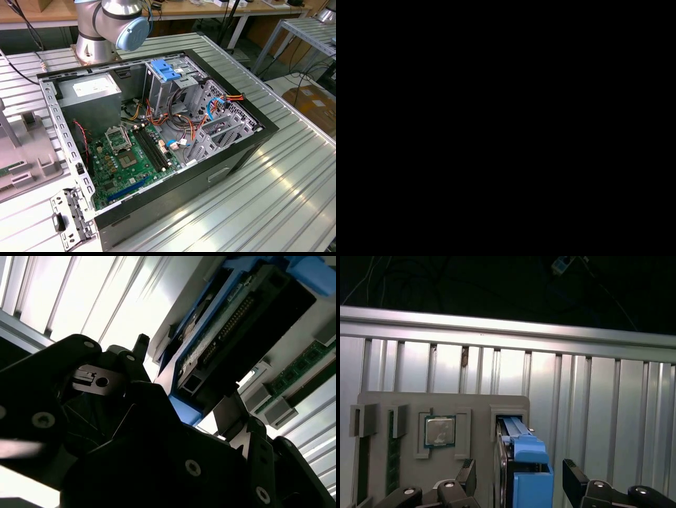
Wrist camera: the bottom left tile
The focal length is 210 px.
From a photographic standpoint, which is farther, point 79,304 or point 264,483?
point 79,304

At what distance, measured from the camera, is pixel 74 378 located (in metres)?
0.097

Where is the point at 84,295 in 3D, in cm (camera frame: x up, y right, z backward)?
(9.8, -9.5, -23.8)

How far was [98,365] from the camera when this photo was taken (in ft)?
0.334

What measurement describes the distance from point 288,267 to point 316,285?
11 millimetres

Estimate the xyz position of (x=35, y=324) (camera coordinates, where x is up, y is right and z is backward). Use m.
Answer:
(0.071, -0.166, -0.260)

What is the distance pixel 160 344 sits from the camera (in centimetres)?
23.6

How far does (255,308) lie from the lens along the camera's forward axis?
84 mm

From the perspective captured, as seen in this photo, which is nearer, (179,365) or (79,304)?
(179,365)

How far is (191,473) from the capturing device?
0.063 m

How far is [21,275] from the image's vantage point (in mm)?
232

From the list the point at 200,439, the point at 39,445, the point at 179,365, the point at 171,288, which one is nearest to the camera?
the point at 39,445

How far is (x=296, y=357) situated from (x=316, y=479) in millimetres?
188

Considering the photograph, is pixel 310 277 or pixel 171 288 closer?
pixel 310 277

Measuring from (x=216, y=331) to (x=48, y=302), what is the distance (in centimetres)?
23.2

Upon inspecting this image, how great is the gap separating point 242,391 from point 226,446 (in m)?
0.191

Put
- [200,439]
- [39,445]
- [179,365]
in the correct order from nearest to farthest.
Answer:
[39,445], [200,439], [179,365]

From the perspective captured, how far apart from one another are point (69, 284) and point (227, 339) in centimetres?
21.6

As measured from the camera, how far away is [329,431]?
31.0 centimetres

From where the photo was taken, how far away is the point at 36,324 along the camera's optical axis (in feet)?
0.852

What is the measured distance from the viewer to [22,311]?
25.3cm

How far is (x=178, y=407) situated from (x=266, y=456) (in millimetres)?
46

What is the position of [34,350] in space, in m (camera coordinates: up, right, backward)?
(0.040, -0.176, -0.274)
